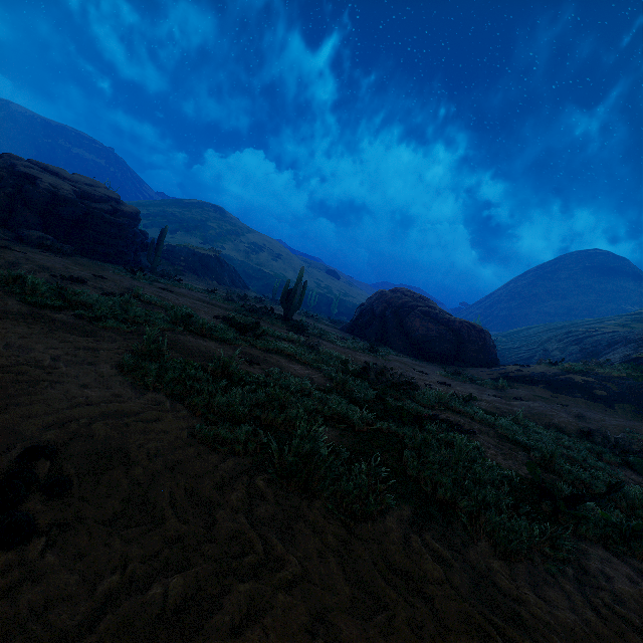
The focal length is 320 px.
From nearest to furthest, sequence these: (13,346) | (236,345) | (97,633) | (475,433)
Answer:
(97,633), (13,346), (475,433), (236,345)

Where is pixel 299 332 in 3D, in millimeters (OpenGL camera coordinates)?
(-935, -457, -13922)

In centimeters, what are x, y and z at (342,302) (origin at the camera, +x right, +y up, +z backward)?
(448, 404, -6988)

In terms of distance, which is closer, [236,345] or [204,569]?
[204,569]

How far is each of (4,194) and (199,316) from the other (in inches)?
599

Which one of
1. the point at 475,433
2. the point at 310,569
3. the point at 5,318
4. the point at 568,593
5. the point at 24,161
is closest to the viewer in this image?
the point at 310,569

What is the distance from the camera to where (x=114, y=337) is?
521 cm

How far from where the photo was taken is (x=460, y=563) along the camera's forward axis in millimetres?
2354

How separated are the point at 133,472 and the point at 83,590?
833mm

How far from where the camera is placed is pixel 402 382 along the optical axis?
7.74m

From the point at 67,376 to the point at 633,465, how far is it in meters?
11.3

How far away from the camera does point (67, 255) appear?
15.3 metres

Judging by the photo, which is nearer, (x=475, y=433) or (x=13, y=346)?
(x=13, y=346)

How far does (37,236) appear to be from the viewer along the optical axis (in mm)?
14891

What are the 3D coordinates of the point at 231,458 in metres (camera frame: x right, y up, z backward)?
(-0.77, -1.18, -2.77)

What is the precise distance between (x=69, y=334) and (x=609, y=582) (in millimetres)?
6713

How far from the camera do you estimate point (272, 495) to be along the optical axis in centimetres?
243

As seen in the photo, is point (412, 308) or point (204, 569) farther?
point (412, 308)

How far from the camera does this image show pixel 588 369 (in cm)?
1658

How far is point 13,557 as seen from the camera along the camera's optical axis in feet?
4.65

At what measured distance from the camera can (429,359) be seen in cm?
2089

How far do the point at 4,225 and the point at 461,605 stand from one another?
22071 millimetres

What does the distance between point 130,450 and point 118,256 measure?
21652mm
